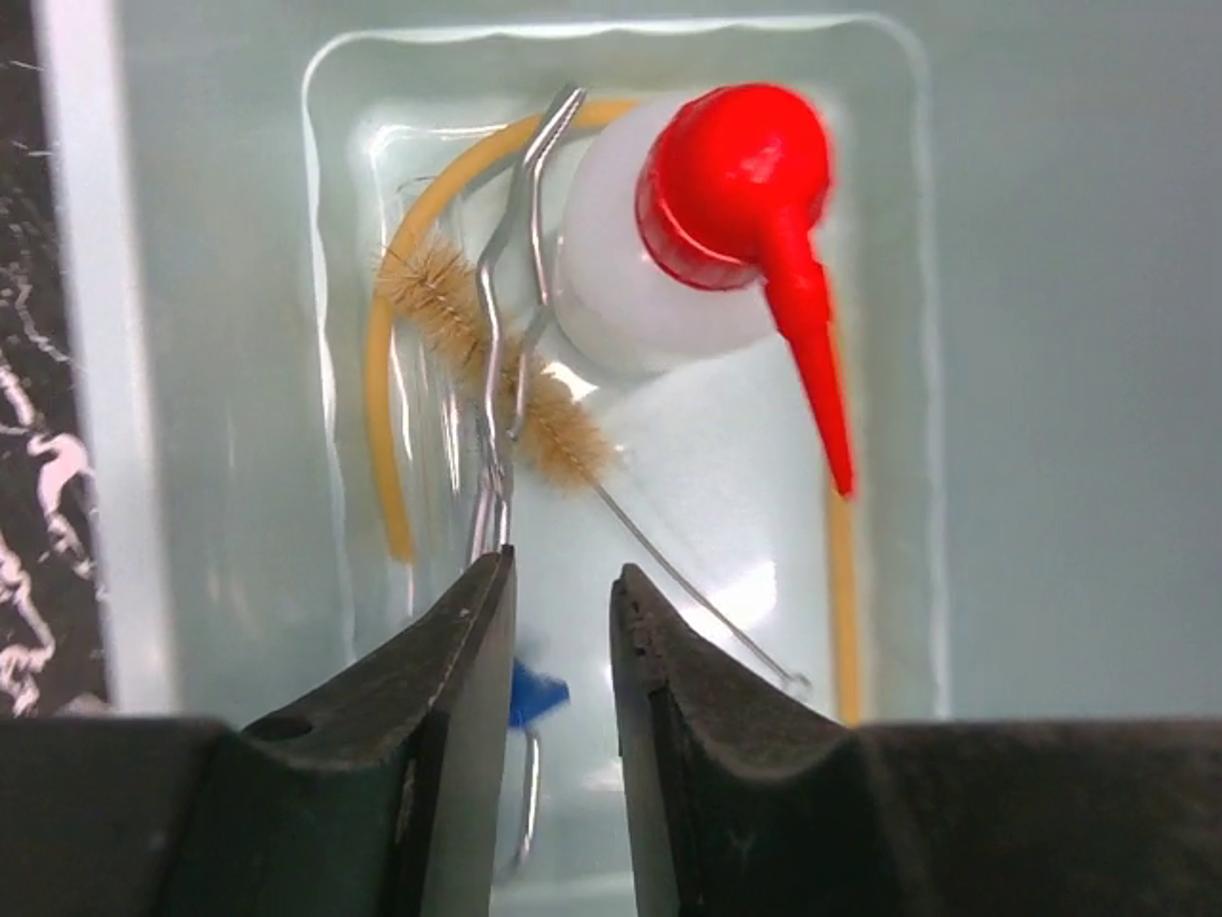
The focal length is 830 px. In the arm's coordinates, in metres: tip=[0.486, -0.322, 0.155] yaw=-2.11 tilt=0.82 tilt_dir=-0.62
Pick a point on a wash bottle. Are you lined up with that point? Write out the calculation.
Wash bottle: at (665, 237)
Going straight down, the gripper lands at: (530, 496)
Error right in the picture ≈ 0.020 m
Error up in the picture ≈ 0.060 m
Picture right, in the arm's axes = (cos(yaw), sin(yaw)) = (cos(-2.11), sin(-2.11)) = (-0.513, -0.858)
Picture up, in the arm's axes = (-sin(yaw), cos(yaw)) = (0.858, -0.513)
Move = error right × picture right + error up × picture up = 0.020 × (-0.513, -0.858) + 0.060 × (0.858, -0.513) = (0.041, -0.048) m
Goal = tip + move = (0.486, -0.322) + (0.041, -0.048) = (0.527, -0.370) m
Distance to move = √(0.041² + (-0.048)²) = 0.063 m
Lined up (within 0.02 m)? 0.063 ≥ 0.02, so no
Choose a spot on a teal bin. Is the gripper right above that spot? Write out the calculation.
Teal bin: at (1095, 383)
Going straight down, the gripper lands at: (530, 496)
Error right in the picture ≈ 0.124 m
Error up in the picture ≈ 0.034 m
Picture right, in the arm's axes = (cos(yaw), sin(yaw)) = (cos(-2.11), sin(-2.11)) = (-0.513, -0.858)
Picture up, in the arm's axes = (-sin(yaw), cos(yaw)) = (0.858, -0.513)
Move = error right × picture right + error up × picture up = 0.124 × (-0.513, -0.858) + 0.034 × (0.858, -0.513) = (-0.034, -0.124) m
Goal = tip + move = (0.486, -0.322) + (-0.034, -0.124) = (0.452, -0.446) m
Distance to move = √((-0.034)² + (-0.124)²) = 0.129 m
Lined up (within 0.02 m)? 0.129 ≥ 0.02, so no
